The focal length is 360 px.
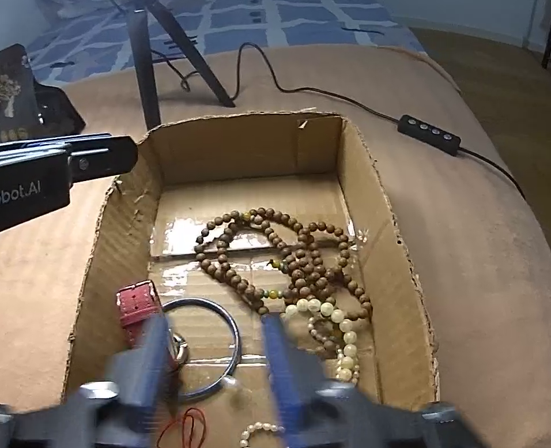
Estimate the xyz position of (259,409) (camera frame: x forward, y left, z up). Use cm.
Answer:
(18.6, 0.6, -10.7)

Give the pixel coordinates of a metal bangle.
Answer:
(219, 350)

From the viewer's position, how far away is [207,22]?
2.154 feet

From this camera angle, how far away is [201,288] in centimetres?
24.1

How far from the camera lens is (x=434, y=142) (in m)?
0.34

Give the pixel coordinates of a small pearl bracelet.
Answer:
(262, 442)

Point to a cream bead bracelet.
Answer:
(340, 327)

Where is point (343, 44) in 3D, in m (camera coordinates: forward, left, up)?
(0.509, -0.118, 0.283)

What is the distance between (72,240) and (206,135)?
0.15 meters

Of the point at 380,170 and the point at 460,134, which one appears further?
the point at 460,134

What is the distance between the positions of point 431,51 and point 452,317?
1.43m

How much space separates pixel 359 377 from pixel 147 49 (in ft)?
1.08

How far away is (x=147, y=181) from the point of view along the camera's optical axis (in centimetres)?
27.2

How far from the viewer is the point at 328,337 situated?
212 mm

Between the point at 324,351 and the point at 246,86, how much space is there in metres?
0.35

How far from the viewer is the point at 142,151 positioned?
0.26m

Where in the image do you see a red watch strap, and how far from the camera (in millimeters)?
(138, 304), 170 millimeters

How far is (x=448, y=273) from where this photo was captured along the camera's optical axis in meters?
0.25

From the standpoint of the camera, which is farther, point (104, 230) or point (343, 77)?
point (343, 77)

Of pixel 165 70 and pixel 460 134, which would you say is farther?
pixel 165 70

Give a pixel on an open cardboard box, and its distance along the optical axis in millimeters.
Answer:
(403,252), 185 millimeters

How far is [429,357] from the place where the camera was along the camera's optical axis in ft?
0.48
